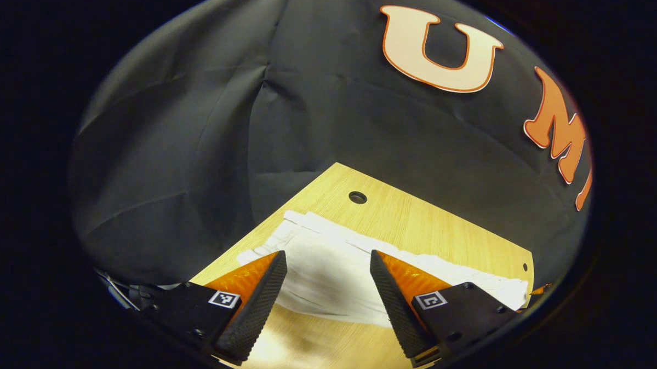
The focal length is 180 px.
Weighing the trousers at x=329, y=269 against the table at x=417, y=220 for camera distance, the nearer is the trousers.
Weighing pixel x=452, y=259 against pixel x=474, y=214 for camera distance, the nearer is pixel x=452, y=259.
Weighing pixel x=438, y=220 against pixel x=213, y=293 for camera distance, the nearer is pixel x=213, y=293.
Weighing pixel x=375, y=259 against pixel x=306, y=232 for camera distance, the nearer is pixel x=375, y=259.
Pixel x=404, y=83 is at a depth of 16 inches.
